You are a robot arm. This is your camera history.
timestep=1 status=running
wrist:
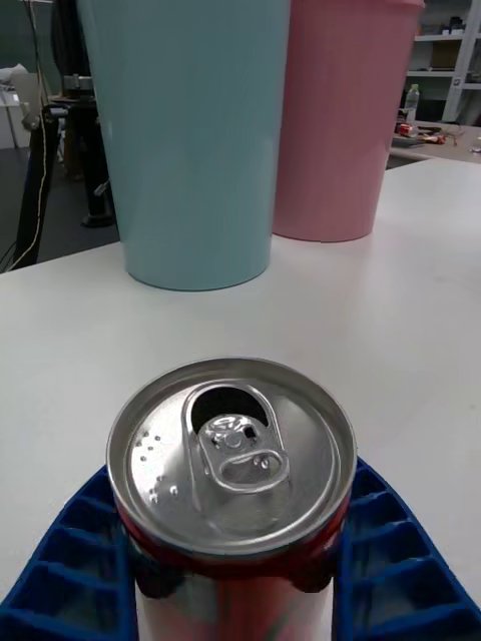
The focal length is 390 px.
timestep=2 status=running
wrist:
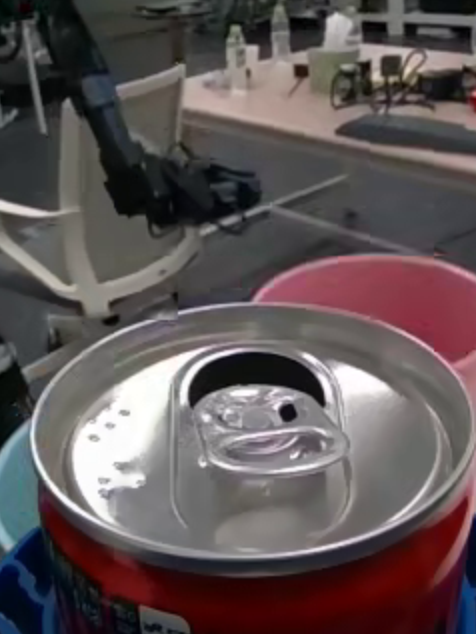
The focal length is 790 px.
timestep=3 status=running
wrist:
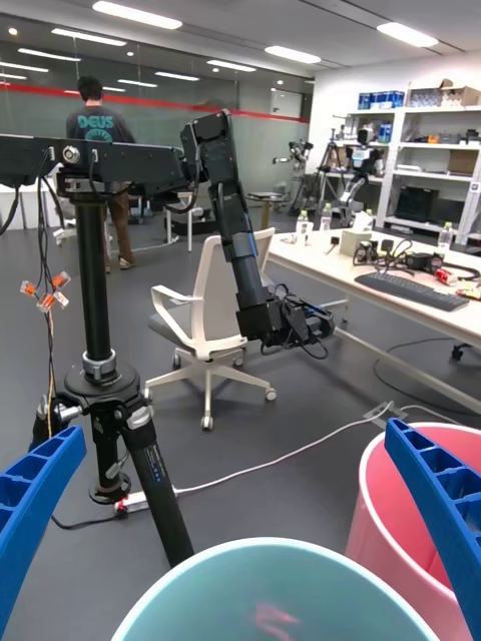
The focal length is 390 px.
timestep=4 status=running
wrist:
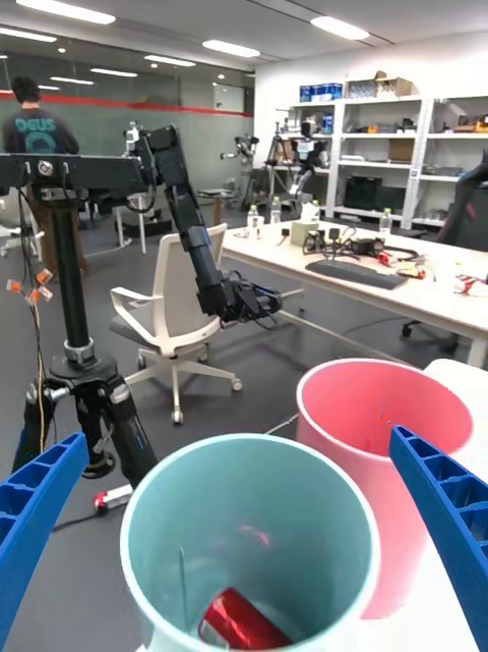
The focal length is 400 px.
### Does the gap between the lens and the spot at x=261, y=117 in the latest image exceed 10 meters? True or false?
False

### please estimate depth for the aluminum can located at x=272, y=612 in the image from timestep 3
0.23 meters

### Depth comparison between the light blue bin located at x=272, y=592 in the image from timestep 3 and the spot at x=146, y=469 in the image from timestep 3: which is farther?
The spot at x=146, y=469 in the image from timestep 3

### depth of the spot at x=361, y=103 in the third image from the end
2.19 meters

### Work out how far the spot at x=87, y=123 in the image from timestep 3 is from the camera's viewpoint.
3.22 meters

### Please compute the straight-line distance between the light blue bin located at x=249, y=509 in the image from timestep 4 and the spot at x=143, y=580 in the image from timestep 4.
0.11 meters

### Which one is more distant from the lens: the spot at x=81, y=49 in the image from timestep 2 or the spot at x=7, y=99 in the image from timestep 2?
The spot at x=7, y=99 in the image from timestep 2

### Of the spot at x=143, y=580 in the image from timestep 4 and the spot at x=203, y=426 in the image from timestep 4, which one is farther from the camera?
The spot at x=203, y=426 in the image from timestep 4

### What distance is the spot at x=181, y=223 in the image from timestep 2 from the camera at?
0.75 meters

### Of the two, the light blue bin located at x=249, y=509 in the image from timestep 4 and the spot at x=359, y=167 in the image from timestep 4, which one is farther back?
The spot at x=359, y=167 in the image from timestep 4

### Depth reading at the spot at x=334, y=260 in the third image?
2.02 meters

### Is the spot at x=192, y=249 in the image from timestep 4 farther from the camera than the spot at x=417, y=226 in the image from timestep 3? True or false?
False

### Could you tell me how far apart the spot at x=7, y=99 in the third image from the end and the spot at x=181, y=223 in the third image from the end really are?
5.50 meters

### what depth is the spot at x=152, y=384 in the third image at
2.11 meters

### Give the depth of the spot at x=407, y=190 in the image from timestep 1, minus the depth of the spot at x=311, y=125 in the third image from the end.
-1.40 meters

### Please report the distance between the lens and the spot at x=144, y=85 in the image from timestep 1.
0.26 meters

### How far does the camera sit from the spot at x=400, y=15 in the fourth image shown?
5.04 meters

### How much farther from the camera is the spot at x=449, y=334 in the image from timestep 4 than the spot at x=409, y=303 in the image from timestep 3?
1.41 meters

